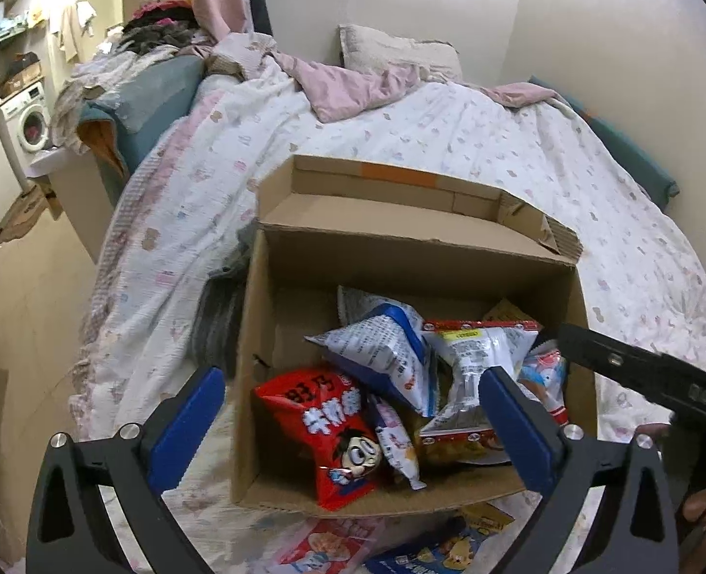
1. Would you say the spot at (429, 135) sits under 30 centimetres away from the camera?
no
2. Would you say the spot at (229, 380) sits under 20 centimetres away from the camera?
no
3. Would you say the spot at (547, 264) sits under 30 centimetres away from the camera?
yes
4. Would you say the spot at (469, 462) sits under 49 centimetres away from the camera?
yes
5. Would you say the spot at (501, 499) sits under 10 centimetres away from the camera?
no
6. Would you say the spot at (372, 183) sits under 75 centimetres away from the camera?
yes
